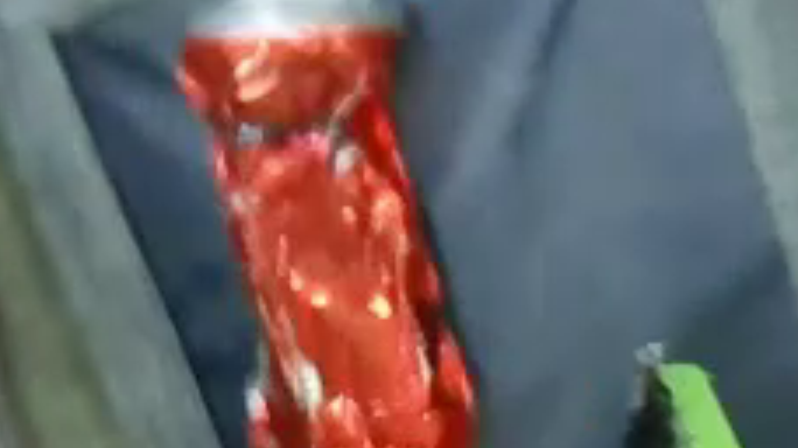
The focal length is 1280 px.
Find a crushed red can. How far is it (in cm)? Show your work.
Pixel: (362, 393)
Edges: (244, 268), (426, 233)
Size in the image = √((426 − 244)² + (268 − 233)²) = 185 px
Physical size ≈ 4.4 cm
Distance from the camera = focal length × physical size ÷ size in the image = 1280 × 4.4 ÷ 185 = 30.4 cm
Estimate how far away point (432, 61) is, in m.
0.31
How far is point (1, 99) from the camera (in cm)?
33.9
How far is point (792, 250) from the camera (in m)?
0.29
